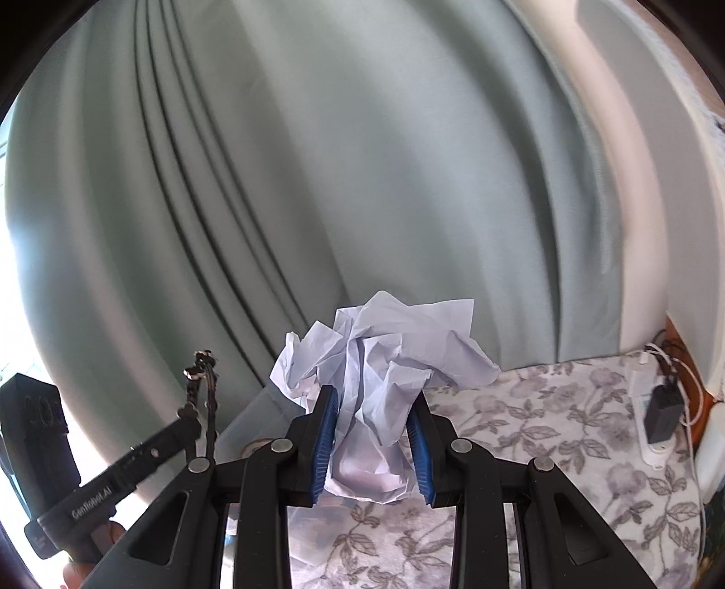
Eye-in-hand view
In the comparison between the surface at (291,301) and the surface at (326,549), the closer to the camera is the surface at (326,549).
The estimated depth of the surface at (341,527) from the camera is 29.6 cm.
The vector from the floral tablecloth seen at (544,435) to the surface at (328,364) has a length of 34.6 cm.
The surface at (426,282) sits 37.0 cm from the camera.
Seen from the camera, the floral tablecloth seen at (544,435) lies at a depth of 29.5 cm.
